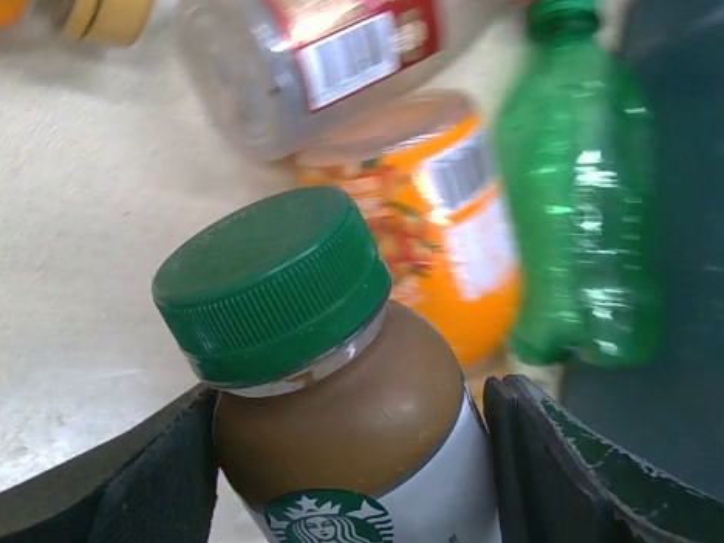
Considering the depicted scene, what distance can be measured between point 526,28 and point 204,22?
0.153m

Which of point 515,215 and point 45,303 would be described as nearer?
point 45,303

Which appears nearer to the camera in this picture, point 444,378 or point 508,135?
point 444,378

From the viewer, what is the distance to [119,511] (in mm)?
83

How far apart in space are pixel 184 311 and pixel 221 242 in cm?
1.7

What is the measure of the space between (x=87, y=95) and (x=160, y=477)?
0.148 m

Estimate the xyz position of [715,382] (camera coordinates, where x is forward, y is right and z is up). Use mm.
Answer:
(244, 134, -42)

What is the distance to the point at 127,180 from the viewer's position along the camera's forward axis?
0.215 m

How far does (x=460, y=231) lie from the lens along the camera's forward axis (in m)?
0.208

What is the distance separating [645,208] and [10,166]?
21.7cm

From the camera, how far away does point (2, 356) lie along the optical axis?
0.203 metres

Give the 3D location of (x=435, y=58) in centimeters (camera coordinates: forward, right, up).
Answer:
(21.5, 2.4, 6.9)

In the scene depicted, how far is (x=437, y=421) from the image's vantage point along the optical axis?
0.114 m

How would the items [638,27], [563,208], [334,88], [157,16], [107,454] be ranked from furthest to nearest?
[638,27] → [563,208] → [157,16] → [334,88] → [107,454]

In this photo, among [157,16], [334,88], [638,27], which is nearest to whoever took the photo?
[334,88]

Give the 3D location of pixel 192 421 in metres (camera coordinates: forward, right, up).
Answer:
(0.114, -0.028, -0.025)

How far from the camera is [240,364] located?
10.7cm

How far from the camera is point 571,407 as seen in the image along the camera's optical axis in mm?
311

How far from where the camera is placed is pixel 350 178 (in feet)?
0.667

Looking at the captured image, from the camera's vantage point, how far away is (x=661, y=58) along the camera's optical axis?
0.291 m

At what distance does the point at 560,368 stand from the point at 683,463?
0.077 meters

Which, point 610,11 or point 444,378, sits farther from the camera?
point 610,11

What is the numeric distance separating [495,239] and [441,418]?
113 mm
